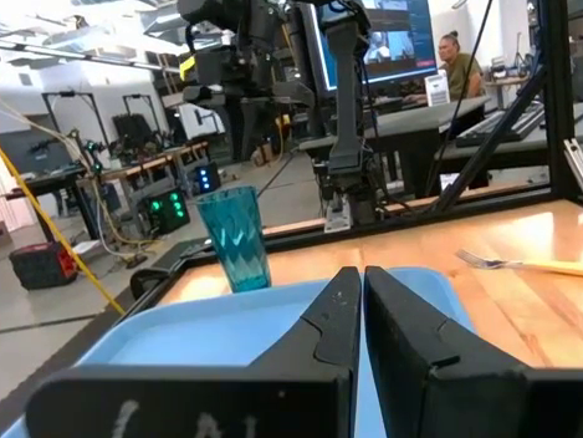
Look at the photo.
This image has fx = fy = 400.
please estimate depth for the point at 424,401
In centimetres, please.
5.8
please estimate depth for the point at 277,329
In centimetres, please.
50.2
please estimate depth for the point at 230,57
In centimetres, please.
49.9
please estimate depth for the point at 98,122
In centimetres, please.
545.3
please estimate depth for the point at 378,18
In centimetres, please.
120.2
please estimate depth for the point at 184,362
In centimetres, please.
47.7
